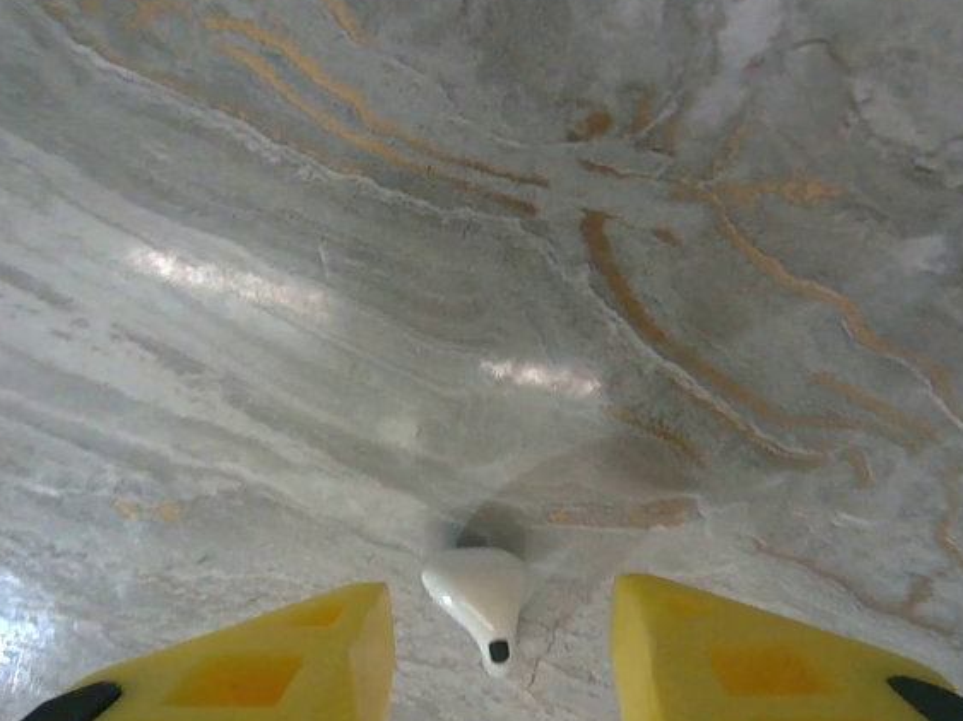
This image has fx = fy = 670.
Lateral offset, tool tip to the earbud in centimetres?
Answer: left 0.3 centimeters
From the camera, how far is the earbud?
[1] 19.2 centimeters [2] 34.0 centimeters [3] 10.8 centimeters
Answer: 3
